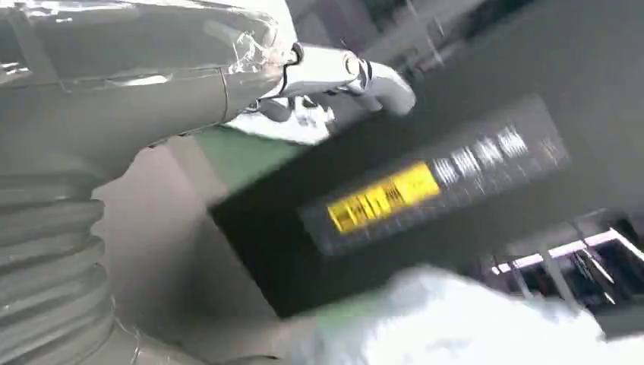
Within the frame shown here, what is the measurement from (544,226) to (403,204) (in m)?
0.097

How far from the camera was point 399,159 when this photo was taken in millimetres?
244

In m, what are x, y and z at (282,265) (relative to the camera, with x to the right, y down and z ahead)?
(-0.043, 0.078, 0.316)

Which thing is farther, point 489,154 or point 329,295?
point 329,295

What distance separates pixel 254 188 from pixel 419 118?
159 mm

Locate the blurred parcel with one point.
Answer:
(456, 318)

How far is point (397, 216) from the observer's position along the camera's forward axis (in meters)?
0.259

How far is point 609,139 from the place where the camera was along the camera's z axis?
0.204 metres

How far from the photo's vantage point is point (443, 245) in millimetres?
253

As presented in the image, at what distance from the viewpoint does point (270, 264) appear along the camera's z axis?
321 millimetres

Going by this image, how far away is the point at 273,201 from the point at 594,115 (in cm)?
24.5

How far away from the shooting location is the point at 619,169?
20.6 centimetres

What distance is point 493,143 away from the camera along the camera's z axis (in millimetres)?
219

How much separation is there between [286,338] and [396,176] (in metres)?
0.213

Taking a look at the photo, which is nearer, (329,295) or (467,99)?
(467,99)

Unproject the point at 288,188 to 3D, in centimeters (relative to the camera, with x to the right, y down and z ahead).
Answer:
(-3.4, 0.3, 28.8)

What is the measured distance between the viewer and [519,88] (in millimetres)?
207
